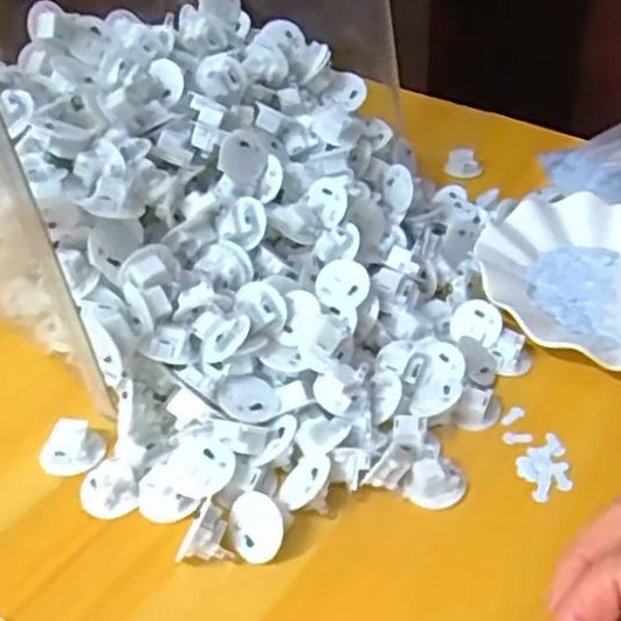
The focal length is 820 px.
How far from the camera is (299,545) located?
41.6 cm

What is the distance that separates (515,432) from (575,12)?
830 mm

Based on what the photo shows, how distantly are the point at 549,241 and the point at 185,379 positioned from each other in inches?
11.83

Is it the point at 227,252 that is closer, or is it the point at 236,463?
the point at 236,463

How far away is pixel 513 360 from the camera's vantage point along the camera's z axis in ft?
1.65

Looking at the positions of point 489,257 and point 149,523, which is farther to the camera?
point 489,257

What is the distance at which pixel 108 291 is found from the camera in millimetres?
464

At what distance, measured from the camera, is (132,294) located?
0.45 metres

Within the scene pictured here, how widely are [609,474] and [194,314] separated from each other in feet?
0.79

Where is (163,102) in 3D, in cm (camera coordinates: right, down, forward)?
(-9.3, -13.4, 53.0)

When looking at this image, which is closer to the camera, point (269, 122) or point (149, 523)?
point (149, 523)

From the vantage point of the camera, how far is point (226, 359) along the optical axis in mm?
451

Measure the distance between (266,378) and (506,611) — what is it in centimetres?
17.4

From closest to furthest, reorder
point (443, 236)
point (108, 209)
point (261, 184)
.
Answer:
point (108, 209), point (261, 184), point (443, 236)

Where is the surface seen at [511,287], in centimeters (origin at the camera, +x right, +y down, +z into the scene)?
(13.8, -1.6, 54.6)

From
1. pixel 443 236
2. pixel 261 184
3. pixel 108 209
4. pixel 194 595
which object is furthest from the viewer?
pixel 443 236

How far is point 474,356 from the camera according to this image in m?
0.49

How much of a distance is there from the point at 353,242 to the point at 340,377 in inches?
4.18

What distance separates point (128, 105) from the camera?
0.49m

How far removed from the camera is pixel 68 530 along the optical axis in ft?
1.40

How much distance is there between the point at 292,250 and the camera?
1.723 feet

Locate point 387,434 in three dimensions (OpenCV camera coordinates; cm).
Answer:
(4.5, 6.9, 46.1)

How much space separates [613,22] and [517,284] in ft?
2.40
